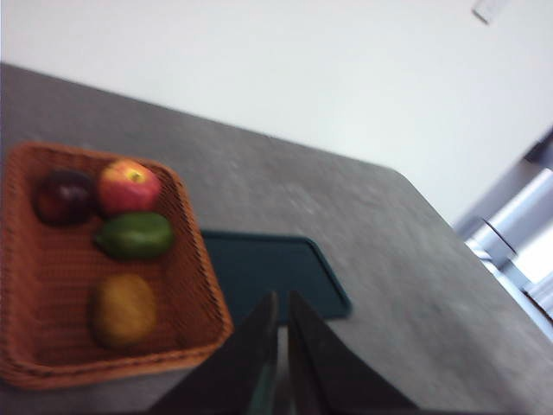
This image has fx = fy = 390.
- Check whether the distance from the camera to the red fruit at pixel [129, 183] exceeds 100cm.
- no
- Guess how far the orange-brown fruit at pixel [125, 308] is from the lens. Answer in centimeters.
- It's roughly 35.8cm from the lens.
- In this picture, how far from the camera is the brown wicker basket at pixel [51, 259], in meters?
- 0.409m.
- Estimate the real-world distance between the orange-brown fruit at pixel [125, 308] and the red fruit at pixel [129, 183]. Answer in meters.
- I get 0.157m.
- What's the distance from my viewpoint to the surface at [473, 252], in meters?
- I'd say 1.084m.
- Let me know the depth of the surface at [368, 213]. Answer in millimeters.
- The camera is 929mm from the surface at [368, 213].
